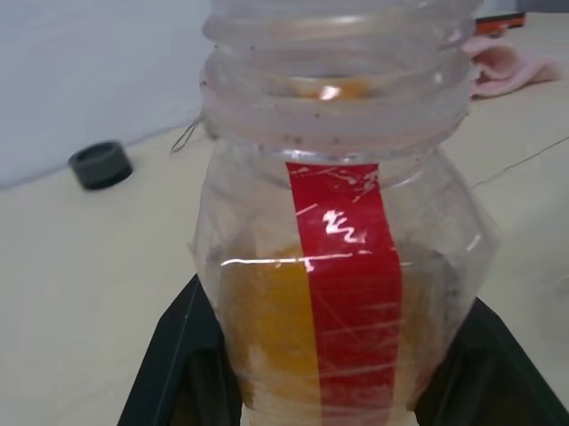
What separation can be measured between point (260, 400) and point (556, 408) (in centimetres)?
5.1

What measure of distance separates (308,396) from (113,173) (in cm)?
42.3

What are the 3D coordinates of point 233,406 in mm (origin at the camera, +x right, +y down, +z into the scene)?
(-10, 37, 67)

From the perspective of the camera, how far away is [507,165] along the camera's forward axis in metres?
0.306

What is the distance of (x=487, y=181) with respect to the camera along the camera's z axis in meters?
0.289

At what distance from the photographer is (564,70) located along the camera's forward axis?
453 mm

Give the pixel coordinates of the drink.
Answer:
[268, 337]

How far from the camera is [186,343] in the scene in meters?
0.061

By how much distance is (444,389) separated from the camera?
0.214ft

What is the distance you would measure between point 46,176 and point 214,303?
534mm

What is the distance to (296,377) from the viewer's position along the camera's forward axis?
6.2 cm

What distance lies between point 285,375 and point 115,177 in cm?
42.2

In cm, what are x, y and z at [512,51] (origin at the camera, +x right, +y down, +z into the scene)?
(26.8, -19.5, 40.6)

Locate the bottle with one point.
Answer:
(338, 258)

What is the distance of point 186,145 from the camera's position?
47.6 cm

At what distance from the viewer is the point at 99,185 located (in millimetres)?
415
